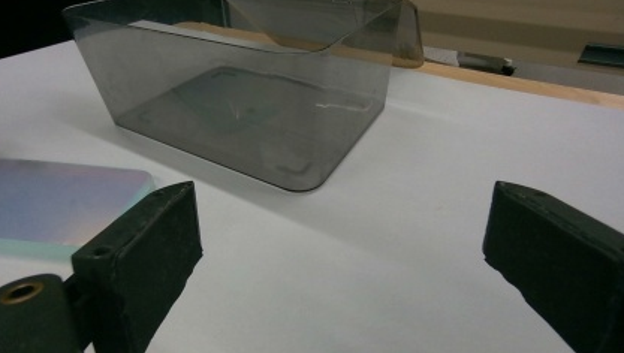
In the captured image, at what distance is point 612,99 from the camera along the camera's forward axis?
375mm

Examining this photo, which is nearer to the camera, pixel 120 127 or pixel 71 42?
pixel 120 127

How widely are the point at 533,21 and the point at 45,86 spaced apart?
4.496 ft

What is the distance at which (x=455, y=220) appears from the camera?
206 millimetres

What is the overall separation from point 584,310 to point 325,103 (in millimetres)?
153

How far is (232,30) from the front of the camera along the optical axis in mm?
387

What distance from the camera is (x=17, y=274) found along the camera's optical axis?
0.18m

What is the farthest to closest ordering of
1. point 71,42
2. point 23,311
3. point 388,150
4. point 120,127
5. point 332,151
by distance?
point 71,42
point 120,127
point 388,150
point 332,151
point 23,311

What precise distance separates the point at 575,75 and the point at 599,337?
7.010 feet

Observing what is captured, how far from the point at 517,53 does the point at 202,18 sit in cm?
123.7

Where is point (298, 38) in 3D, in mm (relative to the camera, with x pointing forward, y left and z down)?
(347, 14, -148)

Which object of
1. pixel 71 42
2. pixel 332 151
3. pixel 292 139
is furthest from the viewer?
pixel 71 42

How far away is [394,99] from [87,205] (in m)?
0.28

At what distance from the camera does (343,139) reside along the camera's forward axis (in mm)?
242

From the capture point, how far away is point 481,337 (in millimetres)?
150

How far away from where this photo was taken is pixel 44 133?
0.966 feet

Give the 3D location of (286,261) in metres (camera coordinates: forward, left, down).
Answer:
(0.184, 0.014, 0.048)

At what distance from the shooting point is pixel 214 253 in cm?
18.9

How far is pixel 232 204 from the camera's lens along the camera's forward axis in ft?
0.72

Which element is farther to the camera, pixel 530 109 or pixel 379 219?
pixel 530 109

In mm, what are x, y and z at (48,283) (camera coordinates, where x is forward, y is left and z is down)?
(58, 47, 19)
